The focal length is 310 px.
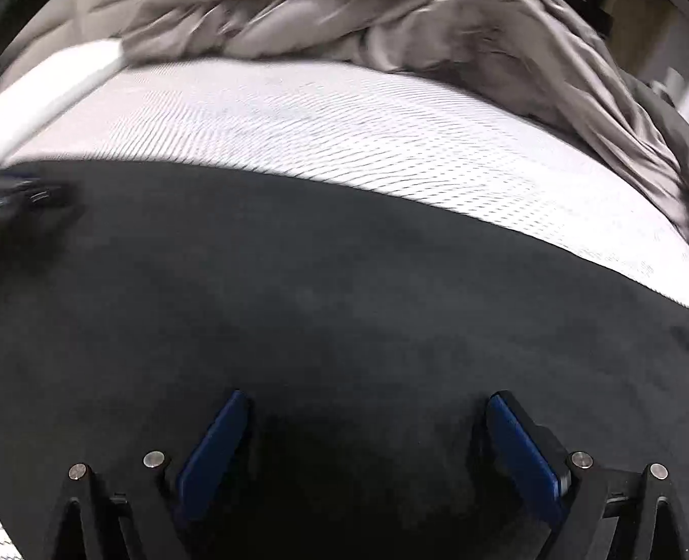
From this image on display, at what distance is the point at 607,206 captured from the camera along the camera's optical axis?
256mm

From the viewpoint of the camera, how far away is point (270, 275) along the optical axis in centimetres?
14.7

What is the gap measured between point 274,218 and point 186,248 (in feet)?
0.164

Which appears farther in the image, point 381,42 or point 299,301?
point 381,42

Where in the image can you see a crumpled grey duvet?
(404,27)

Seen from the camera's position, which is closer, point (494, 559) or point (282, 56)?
point (494, 559)

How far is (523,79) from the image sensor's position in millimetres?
389

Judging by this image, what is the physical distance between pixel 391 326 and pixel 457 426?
52mm

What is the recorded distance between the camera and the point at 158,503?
4.7 centimetres

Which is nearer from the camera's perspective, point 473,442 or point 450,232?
point 473,442

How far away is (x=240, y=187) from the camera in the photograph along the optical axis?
177mm

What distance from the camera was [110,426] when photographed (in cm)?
9.2

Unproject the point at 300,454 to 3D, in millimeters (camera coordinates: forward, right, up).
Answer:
(99, -17, -62)

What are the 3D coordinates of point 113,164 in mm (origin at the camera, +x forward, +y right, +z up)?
(190, -188, 99)

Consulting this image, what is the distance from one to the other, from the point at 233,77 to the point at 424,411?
43.6cm

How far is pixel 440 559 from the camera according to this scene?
75 mm

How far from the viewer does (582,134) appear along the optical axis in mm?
384

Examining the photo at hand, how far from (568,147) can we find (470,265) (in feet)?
1.292
